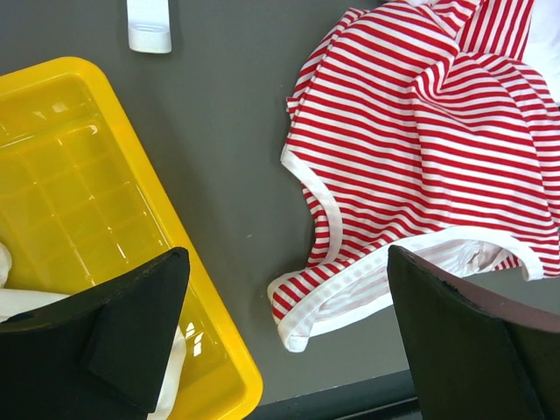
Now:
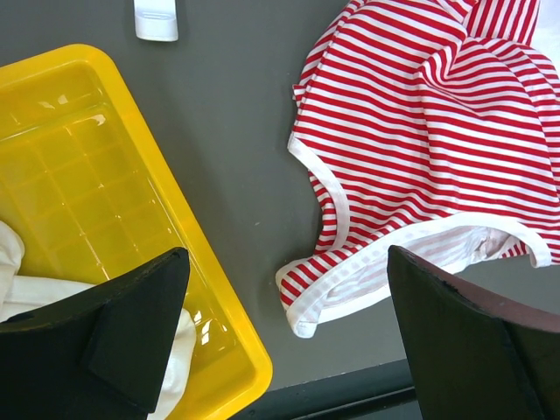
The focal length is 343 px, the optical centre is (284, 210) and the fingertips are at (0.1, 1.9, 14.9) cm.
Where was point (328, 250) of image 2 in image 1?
[320, 263]
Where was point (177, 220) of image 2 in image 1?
[167, 233]
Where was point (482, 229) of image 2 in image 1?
[474, 242]
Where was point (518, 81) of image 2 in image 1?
[509, 97]
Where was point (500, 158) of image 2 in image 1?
[492, 173]
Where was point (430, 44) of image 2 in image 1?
[423, 58]
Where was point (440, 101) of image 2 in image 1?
[433, 115]
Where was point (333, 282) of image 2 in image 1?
[325, 295]
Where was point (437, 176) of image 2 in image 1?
[430, 190]
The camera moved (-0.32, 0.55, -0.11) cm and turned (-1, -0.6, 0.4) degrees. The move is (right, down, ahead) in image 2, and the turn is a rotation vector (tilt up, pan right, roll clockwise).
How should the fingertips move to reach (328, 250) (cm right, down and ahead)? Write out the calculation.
Match in image 1: (320, 263)
Lens distortion: small
Without the rotation = (320, 263) rotated by (1, 0.6, -0.4) degrees = (324, 257)
Parallax in y = 257 - 250 = 7 px, too small to triangulate
Depth by eye ~ 29.5 cm
Right of the camera = (x - centre x) * depth / focal length = (328 - 284) * 29.5 / 343 = 3.8 cm
Down from the camera = (y - centre y) * depth / focal length = (250 - 210) * 29.5 / 343 = 3.4 cm
Offset = (right, down, depth) - fingertips = (3.8, 3.4, 29.5) - (0.1, 1.9, 14.9) = (3.7, 1.5, 14.6) cm
Between the fingers? no
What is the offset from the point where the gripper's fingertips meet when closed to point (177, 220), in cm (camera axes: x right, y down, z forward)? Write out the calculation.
Match in image 1: (167, 233)
Lens distortion: small
Without the rotation = (167, 233) rotated by (1, 0.6, -0.4) degrees = (171, 228)
Parallax in y = 228 - 220 = 8 px, too small to triangulate
Depth by eye ~ 21.2 cm
Right of the camera = (x - centre x) * depth / focal length = (177 - 284) * 21.2 / 343 = -6.6 cm
Down from the camera = (y - centre y) * depth / focal length = (220 - 210) * 21.2 / 343 = 0.6 cm
Offset = (right, down, depth) - fingertips = (-6.6, 0.6, 21.2) - (0.1, 1.9, 14.9) = (-6.7, -1.3, 6.3) cm
Between the fingers? no
